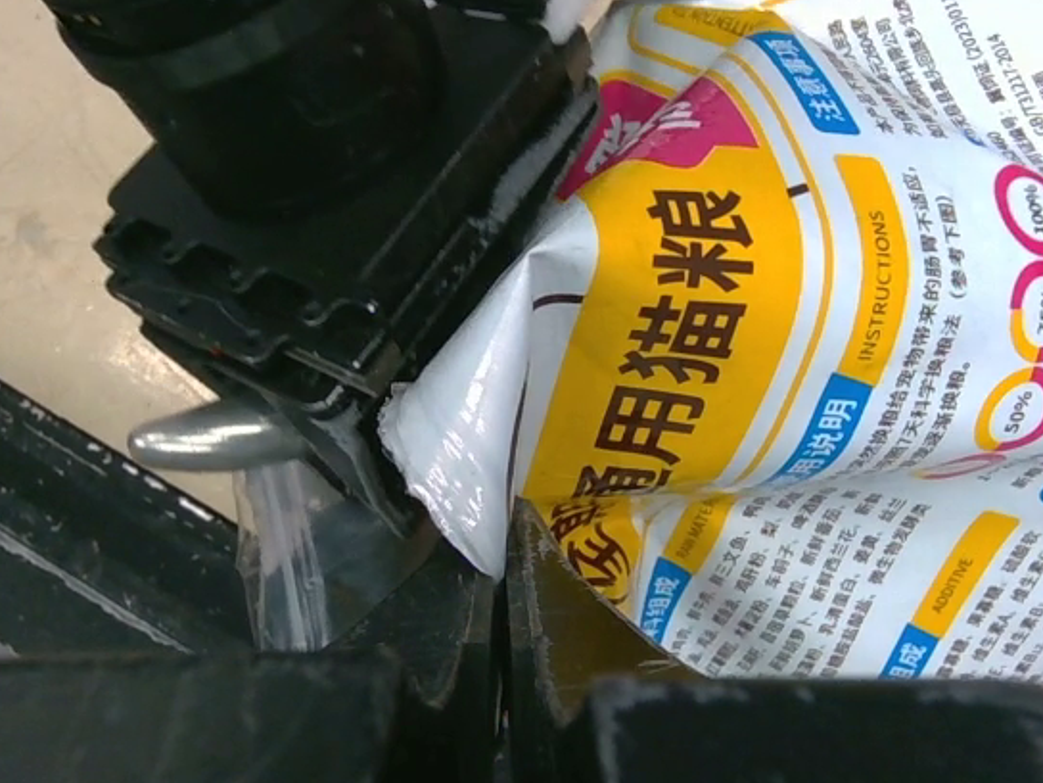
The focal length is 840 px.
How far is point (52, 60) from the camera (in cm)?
38.1
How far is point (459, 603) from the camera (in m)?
0.097
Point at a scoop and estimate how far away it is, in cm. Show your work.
Position in the image: (202, 438)
Edges: (220, 402), (220, 471)
Apparent size = 471 - 402 = 69 px
Physical size ≈ 1.6 cm
Depth = focal length × physical size / apparent size = 840 × 1.6 / 69 = 19.5 cm
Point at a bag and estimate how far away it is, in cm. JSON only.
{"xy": [869, 329], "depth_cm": 14.7}
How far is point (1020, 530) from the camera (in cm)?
17.5
